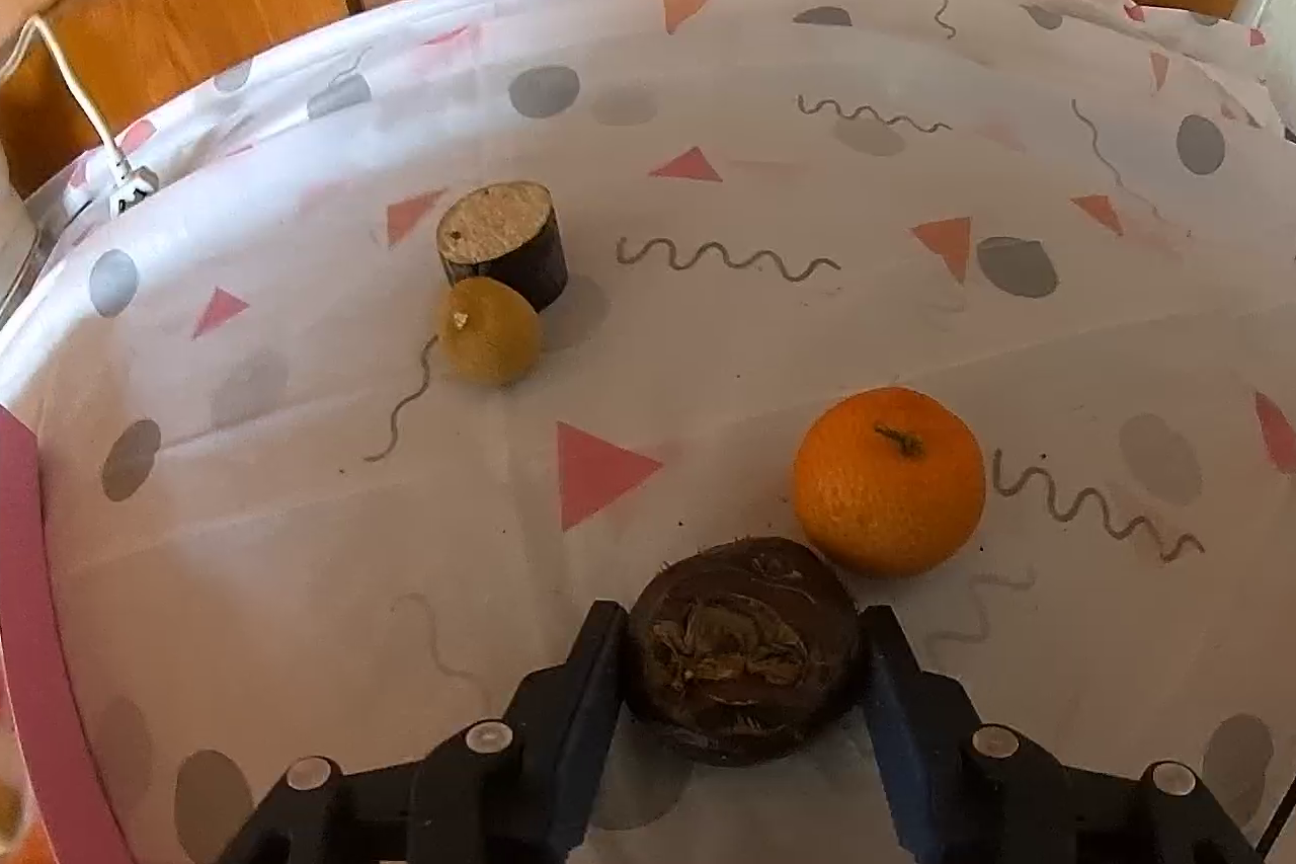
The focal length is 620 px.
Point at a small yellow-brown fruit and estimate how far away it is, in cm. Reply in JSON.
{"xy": [489, 331], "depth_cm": 14.2}
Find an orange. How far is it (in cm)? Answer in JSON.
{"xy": [889, 493], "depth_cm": 11.1}
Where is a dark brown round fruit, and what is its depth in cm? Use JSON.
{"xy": [742, 663], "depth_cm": 9.9}
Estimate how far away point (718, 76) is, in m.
0.24
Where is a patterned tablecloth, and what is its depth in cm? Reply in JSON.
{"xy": [745, 177], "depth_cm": 20.7}
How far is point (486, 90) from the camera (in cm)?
22.0
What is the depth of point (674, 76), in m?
0.23
